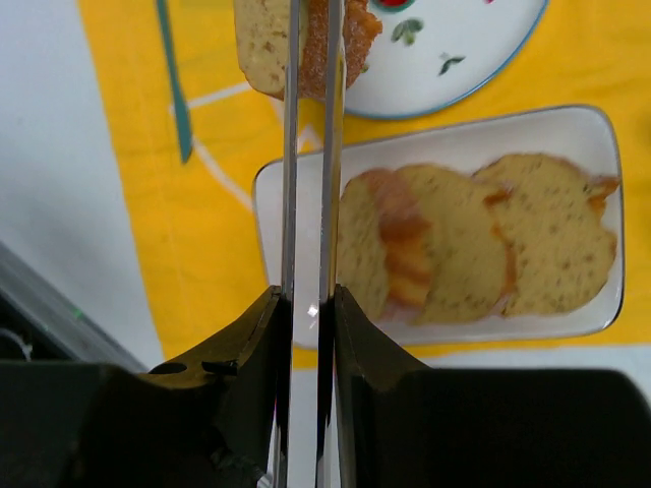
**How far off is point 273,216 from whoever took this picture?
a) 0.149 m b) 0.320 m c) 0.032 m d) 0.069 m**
b)

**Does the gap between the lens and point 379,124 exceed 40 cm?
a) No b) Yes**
a)

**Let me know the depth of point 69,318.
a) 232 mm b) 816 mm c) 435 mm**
c)

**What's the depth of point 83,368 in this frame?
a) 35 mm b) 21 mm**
a)

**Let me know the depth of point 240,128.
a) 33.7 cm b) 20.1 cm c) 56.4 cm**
a)

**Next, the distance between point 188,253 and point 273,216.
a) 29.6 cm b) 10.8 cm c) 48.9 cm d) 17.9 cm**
b)

